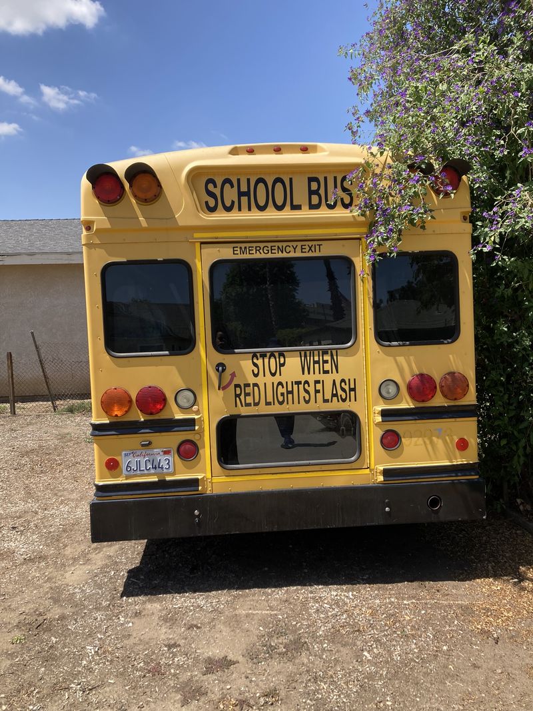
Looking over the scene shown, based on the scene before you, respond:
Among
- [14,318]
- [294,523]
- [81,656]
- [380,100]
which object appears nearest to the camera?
[81,656]

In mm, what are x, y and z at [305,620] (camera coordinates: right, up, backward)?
(232, -1580, -3141)

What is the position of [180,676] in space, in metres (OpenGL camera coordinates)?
(-0.44, -1.64, -2.70)

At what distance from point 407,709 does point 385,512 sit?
4.03 ft

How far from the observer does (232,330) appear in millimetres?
3480

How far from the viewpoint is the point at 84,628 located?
320 cm

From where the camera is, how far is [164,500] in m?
3.42

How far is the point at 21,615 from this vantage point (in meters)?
3.41

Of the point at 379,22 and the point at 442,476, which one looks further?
the point at 379,22

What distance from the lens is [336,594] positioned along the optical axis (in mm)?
3422

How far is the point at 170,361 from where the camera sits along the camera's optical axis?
343 cm

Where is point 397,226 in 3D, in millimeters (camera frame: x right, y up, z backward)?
(811, 801, -3266)

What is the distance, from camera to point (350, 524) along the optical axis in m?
3.47

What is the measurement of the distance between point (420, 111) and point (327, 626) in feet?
10.9

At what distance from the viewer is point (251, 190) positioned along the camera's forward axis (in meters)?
3.47

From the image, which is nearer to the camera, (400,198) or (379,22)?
(400,198)

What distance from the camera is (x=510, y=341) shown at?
13.0 ft

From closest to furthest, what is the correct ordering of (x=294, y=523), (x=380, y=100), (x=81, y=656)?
(x=81, y=656) → (x=294, y=523) → (x=380, y=100)

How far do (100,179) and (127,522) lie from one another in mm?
2204

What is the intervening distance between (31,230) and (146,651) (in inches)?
625

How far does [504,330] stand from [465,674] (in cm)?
234

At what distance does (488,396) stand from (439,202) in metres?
1.75

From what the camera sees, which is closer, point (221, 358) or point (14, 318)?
point (221, 358)
